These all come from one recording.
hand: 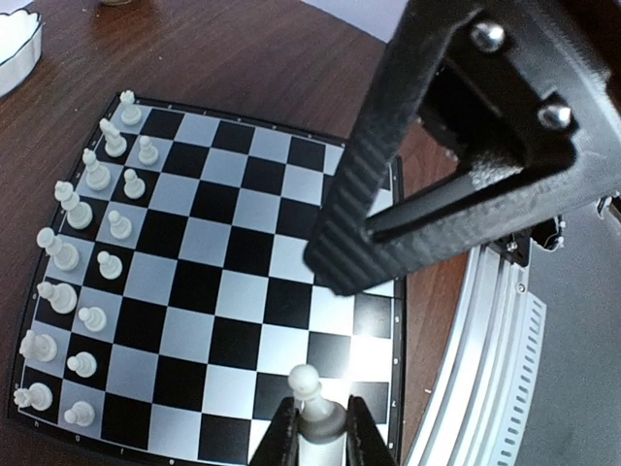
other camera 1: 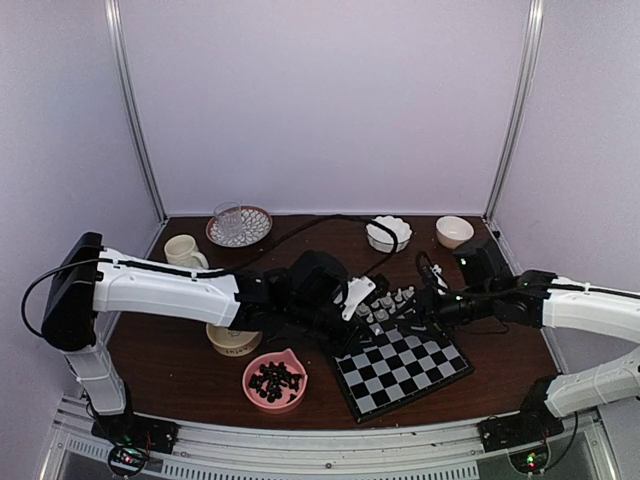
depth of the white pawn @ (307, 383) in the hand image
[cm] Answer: 8 centimetres.
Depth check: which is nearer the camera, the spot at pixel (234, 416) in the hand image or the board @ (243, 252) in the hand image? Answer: The spot at pixel (234, 416) in the hand image is nearer the lens.
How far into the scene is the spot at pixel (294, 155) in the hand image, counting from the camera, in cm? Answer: It's about 26 centimetres away.
